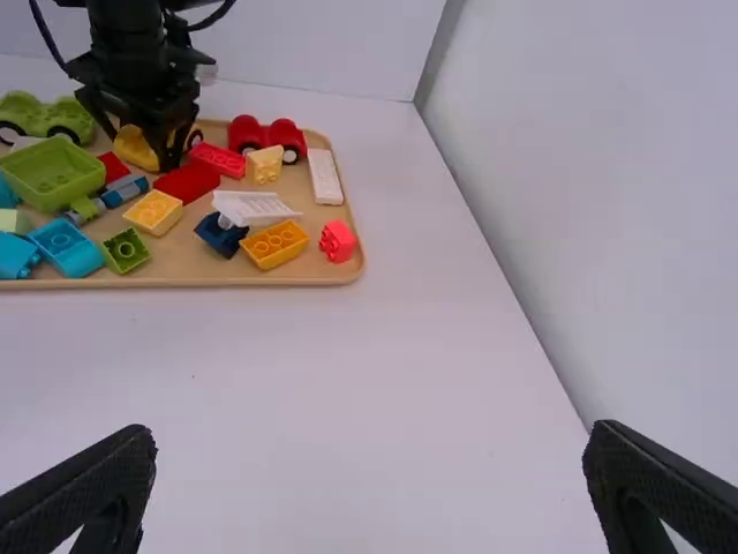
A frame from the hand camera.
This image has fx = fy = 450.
Prompt: Drag the tan tray at (182, 262) horizontally toward the nearest side edge of the frame. Which of its sides is at the back, right or left?
Response: right

Prompt: If air were blown at the tan tray at (182, 262) from the photo's middle outward, which way would the tan tray at (182, 262) be pushed, left or right?
Response: left

